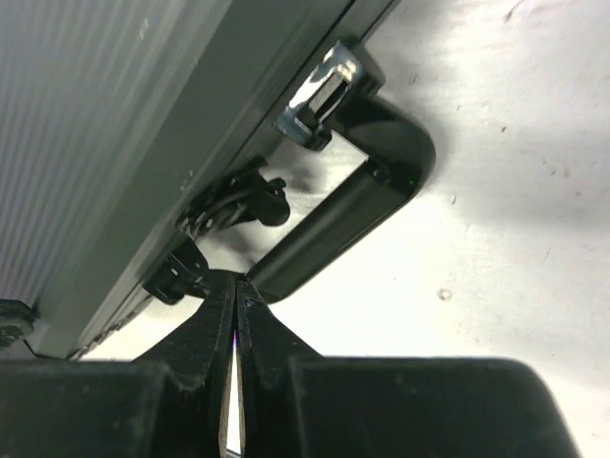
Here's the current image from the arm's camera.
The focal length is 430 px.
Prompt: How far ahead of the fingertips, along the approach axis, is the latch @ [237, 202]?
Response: Approx. 41 mm.

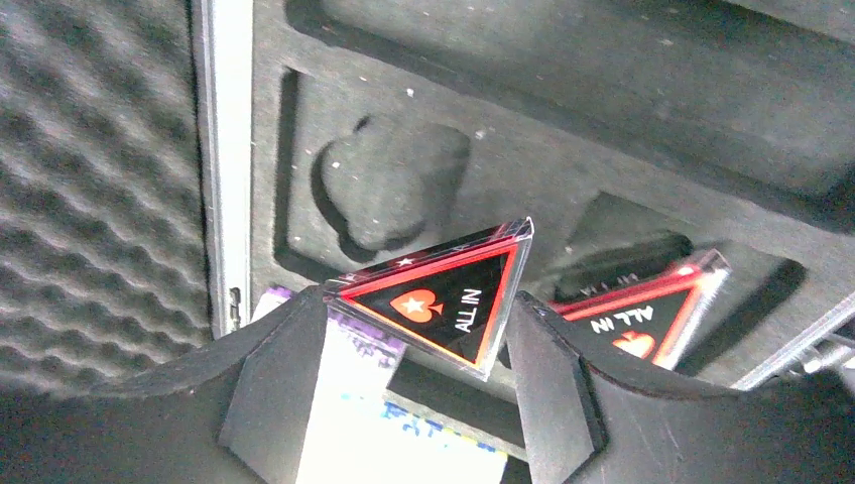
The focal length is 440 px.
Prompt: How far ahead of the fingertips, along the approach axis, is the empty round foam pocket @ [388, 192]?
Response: Approx. 45 mm.

